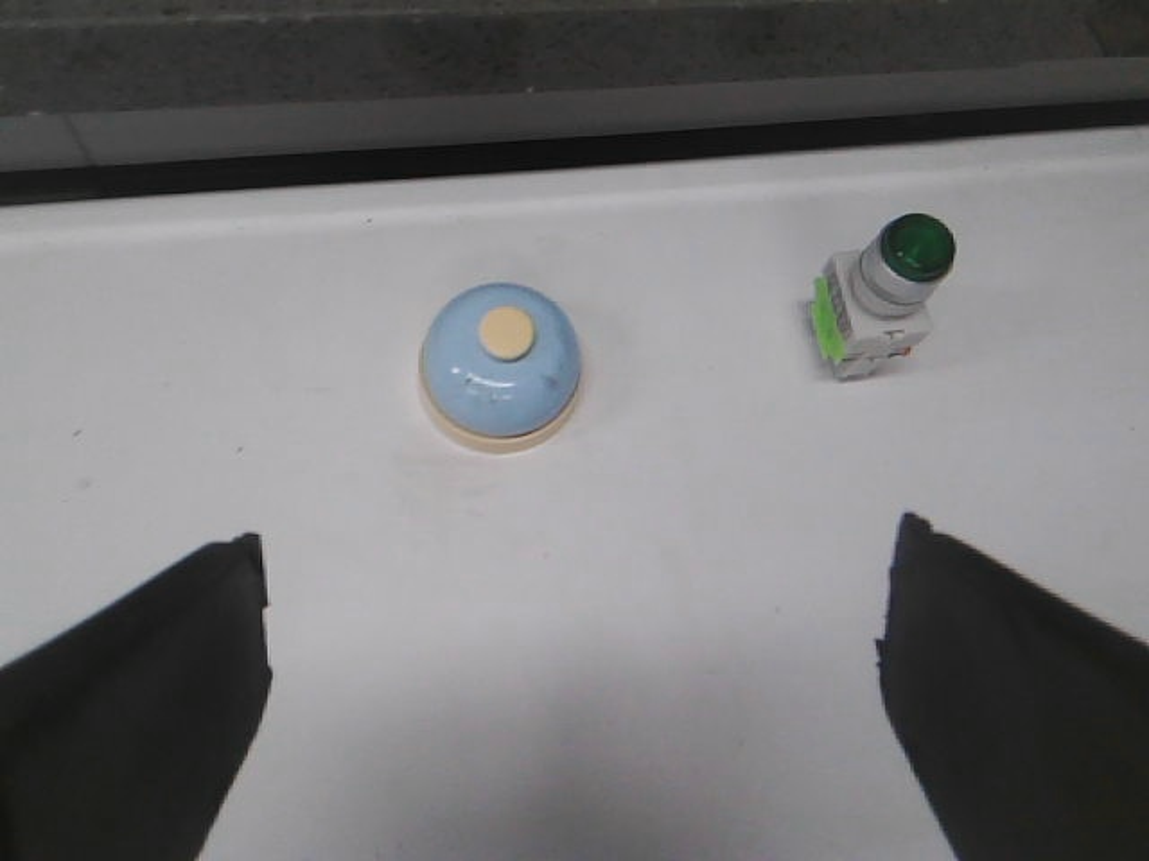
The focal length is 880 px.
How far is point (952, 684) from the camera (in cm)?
8.6
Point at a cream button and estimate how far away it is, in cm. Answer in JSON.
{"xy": [505, 327], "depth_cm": 31.2}
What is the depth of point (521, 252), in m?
0.372
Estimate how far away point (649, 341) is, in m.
0.362
